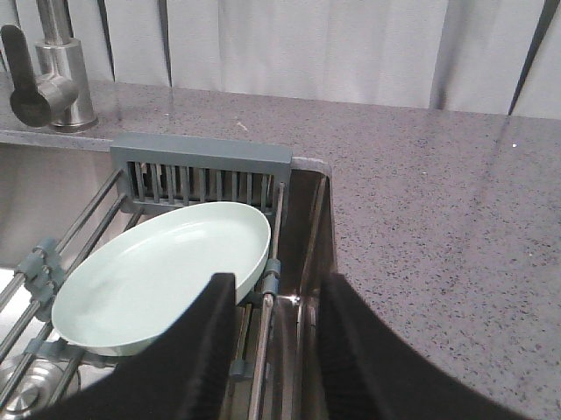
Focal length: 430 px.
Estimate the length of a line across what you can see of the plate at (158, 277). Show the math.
True size ≈ 18.0 cm
Edge pixels: (55, 330), (267, 223)
Size in pixels = √((267 − 55)² + (330 − 223)²) = 237 px
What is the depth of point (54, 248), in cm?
34.8
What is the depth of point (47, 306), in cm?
34.5
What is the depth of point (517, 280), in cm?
31.8
